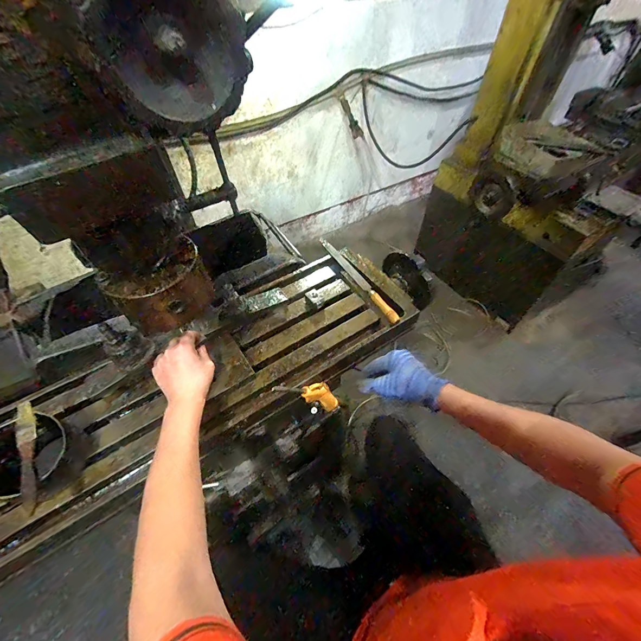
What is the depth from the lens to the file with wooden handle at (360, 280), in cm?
66.4
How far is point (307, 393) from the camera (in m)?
0.526
